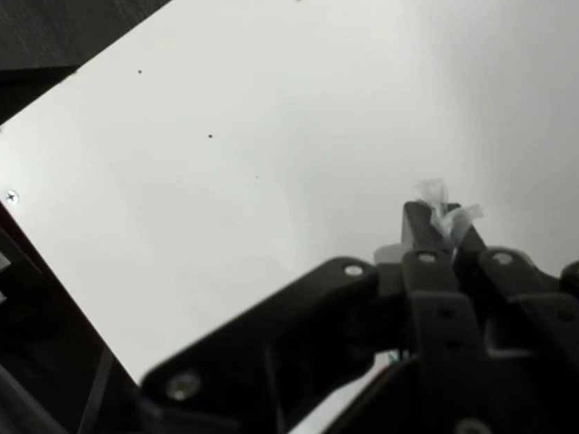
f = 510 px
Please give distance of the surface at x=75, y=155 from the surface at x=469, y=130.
199 mm
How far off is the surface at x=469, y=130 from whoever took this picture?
224 mm
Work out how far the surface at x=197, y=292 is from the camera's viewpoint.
288 mm
